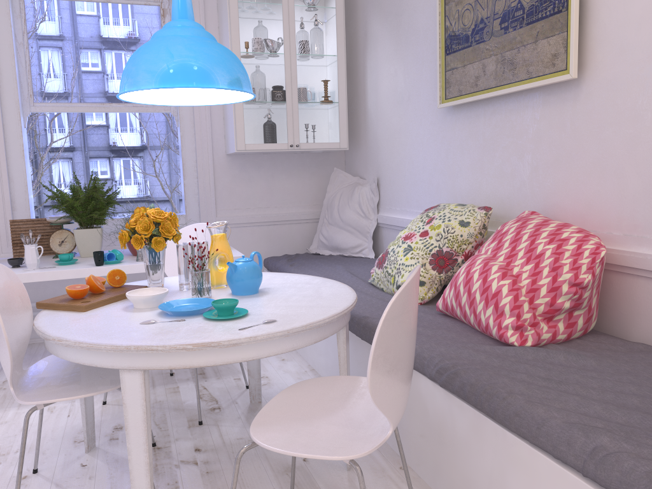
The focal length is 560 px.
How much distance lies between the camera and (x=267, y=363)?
3.26 meters

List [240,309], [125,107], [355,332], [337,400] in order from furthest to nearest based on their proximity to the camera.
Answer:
1. [125,107]
2. [355,332]
3. [240,309]
4. [337,400]

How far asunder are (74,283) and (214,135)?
4.70ft

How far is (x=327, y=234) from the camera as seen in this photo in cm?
412

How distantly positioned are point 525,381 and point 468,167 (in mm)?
1523

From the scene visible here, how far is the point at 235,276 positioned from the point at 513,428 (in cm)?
111

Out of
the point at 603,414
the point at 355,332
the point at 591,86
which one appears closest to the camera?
the point at 603,414

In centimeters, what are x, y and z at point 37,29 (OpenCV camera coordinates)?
(-195, -145, 381)

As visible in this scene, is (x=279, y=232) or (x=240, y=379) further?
(x=279, y=232)

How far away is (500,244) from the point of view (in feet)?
7.01

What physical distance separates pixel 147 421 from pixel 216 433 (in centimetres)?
84

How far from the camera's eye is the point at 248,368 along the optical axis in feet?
8.77

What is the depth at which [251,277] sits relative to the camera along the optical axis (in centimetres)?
212

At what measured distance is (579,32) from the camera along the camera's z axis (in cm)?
213

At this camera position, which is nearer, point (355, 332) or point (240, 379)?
point (355, 332)

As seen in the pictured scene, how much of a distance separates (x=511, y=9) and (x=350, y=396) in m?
1.76

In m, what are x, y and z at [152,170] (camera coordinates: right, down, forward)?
(-2.21, -0.94, 7.19)

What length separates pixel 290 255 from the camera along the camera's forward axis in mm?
4175

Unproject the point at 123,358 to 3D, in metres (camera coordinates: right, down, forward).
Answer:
(-0.57, 0.32, 1.59)

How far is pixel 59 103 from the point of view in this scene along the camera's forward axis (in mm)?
3897

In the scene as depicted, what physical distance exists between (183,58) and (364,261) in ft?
6.57

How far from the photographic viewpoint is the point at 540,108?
7.71 ft
